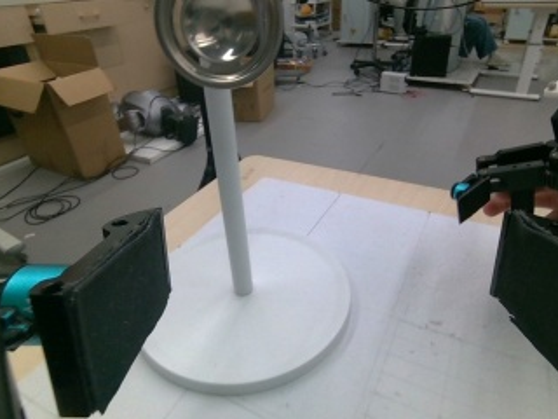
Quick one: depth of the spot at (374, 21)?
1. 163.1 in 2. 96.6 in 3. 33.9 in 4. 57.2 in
1
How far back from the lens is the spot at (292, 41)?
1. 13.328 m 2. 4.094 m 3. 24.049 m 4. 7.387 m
2
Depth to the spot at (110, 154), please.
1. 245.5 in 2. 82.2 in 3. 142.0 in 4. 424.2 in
2
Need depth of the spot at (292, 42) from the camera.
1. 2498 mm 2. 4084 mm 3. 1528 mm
2
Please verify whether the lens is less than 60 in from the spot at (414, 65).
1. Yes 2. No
2
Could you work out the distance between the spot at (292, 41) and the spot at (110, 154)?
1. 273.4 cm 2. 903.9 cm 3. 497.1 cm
1
